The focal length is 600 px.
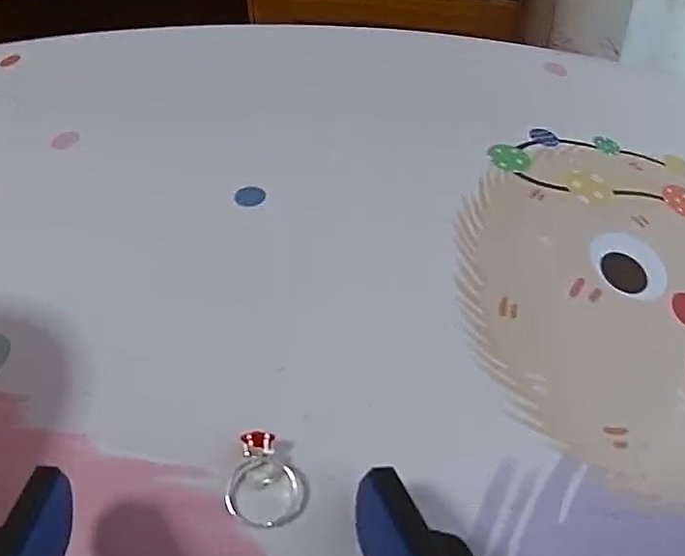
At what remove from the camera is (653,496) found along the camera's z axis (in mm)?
129

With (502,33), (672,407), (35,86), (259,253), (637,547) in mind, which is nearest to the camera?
(637,547)

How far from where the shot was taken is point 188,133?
0.733 feet

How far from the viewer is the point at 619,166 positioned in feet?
0.729

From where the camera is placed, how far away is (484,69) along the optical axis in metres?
0.269

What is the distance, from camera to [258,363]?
0.152m

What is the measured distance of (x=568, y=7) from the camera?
53.0 cm

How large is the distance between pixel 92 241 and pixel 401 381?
109 mm

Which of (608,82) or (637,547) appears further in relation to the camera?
(608,82)

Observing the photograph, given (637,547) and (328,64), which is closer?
(637,547)

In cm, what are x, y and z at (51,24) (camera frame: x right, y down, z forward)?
(-39.2, -37.3, 71.2)

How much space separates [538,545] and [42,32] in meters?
0.871

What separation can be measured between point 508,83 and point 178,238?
0.565 ft

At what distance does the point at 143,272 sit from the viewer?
0.172 m

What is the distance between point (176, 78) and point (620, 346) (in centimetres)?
21.4

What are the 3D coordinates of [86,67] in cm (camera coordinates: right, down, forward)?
(-12.5, -11.1, 26.8)

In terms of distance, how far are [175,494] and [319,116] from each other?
160 millimetres

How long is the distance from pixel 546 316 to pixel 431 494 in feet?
0.219

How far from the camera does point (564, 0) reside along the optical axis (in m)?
0.539

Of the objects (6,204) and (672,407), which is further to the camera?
(6,204)

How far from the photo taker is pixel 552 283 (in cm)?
17.7

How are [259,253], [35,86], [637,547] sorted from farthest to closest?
1. [35,86]
2. [259,253]
3. [637,547]

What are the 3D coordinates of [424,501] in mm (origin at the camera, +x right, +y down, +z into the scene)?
(20, 50, 128)
